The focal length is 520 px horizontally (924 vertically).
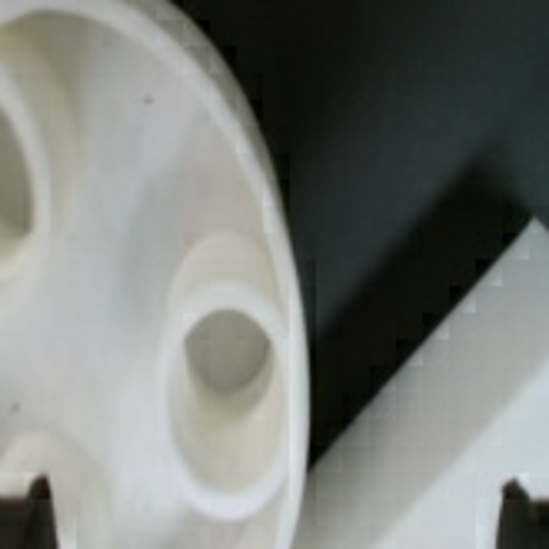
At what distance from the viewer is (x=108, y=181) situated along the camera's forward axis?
12.4 centimetres

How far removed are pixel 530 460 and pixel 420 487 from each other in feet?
0.077

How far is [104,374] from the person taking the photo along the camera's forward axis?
13.3 centimetres

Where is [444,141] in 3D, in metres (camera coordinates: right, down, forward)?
(0.043, -0.019, 0.137)

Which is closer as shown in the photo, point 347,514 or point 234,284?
point 234,284

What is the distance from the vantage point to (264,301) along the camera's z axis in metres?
0.108

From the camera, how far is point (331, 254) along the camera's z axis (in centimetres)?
14.1

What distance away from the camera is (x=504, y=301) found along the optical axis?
0.442 feet

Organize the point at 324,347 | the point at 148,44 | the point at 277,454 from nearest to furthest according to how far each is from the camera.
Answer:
the point at 148,44 → the point at 277,454 → the point at 324,347

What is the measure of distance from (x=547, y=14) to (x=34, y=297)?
0.132 m

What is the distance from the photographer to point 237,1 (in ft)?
0.413

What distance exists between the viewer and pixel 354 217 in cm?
13.9

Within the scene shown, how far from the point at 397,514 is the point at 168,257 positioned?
0.064m

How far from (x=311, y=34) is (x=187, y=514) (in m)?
0.078

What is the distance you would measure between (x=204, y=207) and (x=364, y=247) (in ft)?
0.145

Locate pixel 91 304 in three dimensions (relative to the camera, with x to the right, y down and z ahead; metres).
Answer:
(-0.046, 0.004, 0.130)

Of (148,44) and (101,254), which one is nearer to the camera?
(148,44)

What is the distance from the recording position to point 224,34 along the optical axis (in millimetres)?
127

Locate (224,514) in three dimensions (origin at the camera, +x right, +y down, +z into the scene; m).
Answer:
(-0.011, 0.031, 0.119)

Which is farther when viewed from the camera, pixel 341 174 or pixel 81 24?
pixel 341 174

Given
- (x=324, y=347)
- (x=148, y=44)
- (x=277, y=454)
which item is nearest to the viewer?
(x=148, y=44)

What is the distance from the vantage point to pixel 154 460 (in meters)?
0.139

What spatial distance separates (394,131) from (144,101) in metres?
0.063
